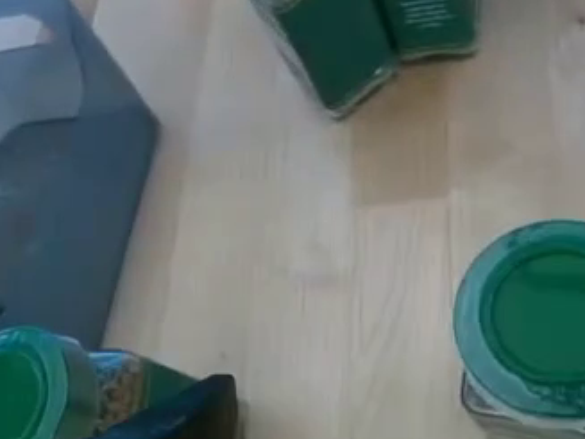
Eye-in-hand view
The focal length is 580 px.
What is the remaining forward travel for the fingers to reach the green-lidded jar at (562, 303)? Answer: 1.7 cm.
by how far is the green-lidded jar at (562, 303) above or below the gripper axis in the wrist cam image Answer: 1.5 cm up.
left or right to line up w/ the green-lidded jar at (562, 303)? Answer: Right.
